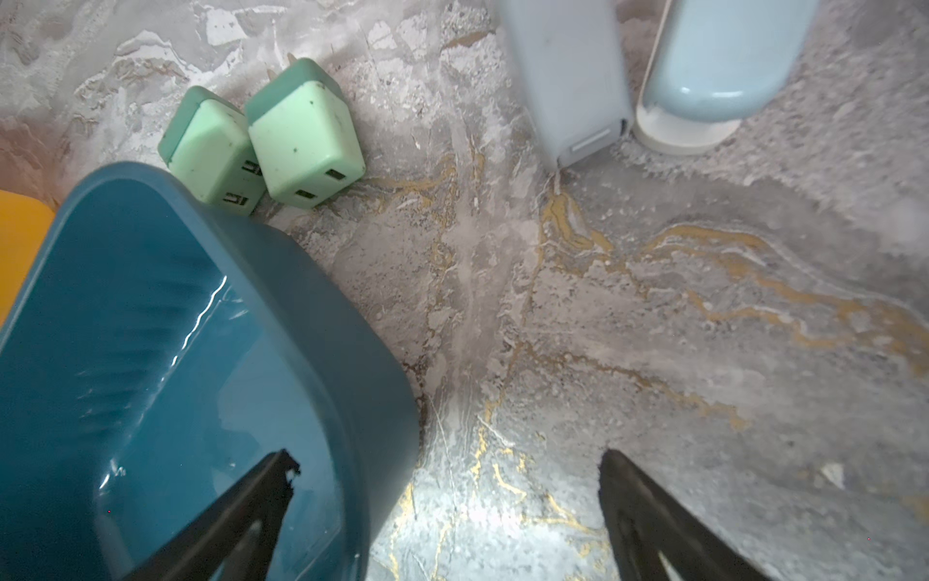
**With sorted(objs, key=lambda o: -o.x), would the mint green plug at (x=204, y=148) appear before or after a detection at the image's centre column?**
after

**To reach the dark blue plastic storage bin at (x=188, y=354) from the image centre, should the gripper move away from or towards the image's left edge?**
towards

